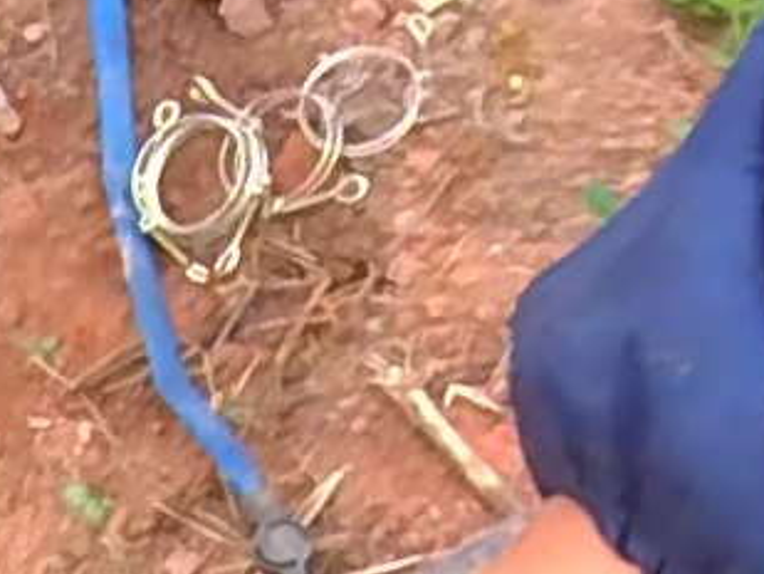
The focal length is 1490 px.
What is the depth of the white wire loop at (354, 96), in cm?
95.1
